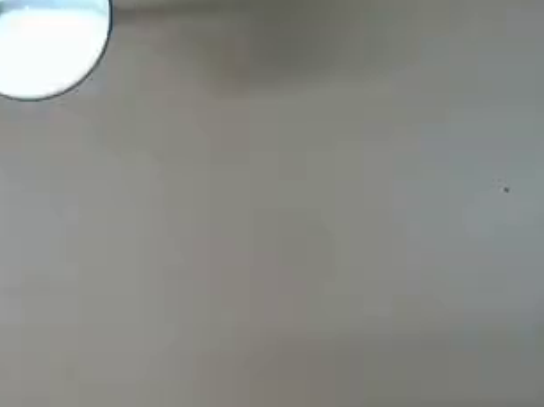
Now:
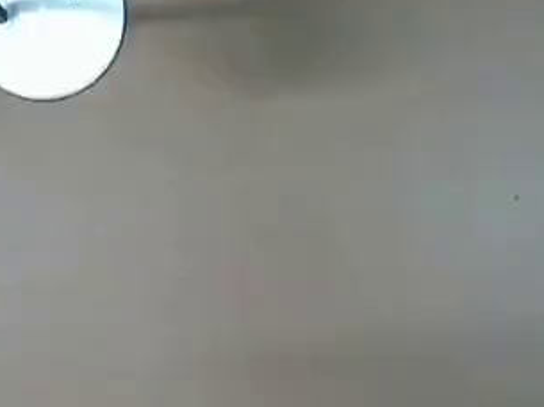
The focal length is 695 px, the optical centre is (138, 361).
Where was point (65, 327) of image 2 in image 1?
[55, 326]
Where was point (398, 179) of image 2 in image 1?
[386, 173]
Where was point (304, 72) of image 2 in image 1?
[290, 67]
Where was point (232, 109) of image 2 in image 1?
[219, 106]
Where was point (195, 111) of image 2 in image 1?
[182, 108]
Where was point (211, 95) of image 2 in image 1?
[197, 92]
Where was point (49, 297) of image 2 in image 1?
[38, 296]
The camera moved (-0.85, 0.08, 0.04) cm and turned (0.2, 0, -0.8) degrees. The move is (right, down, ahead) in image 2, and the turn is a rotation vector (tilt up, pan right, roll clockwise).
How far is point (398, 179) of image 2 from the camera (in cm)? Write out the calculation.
In image 1: (386, 173)
Lens distortion: small
Corrected for the turn = (386, 173) rotated by (-0.2, 0, 0.8) degrees = (388, 179)
Parallax in x = 388 - 398 = -10 px
Pixels from centre = 388 - 138 = 250 px
Depth = (focal length × move right - pixels from centre × move ahead) / parallax = (695 × (-0.85) - 250 × 0.04) / (-10) = (-590.75 - 10) / (-10) = -600.75 / (-10) = 60.1 cm
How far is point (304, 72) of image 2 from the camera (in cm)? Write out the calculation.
In image 1: (290, 67)
Lens distortion: small
Corrected for the turn = (290, 67) rotated by (-0.2, 0, 0.8) degrees = (294, 72)
Parallax in x = 294 - 304 = -10 px
Pixels from centre = 294 - 138 = 156 px
Depth = (focal length × move right - pixels from centre × move ahead) / parallax = (695 × (-0.85) - 156 × 0.04) / (-10) = (-590.75 - 6.24) / (-10) = -596.99 / (-10) = 59.7 cm
